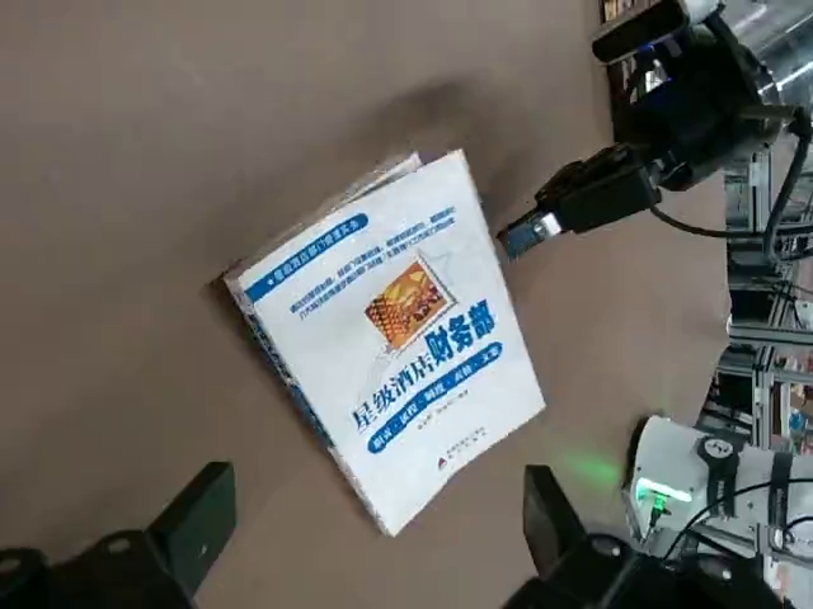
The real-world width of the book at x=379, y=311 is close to 172mm.
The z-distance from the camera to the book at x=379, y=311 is 329mm.
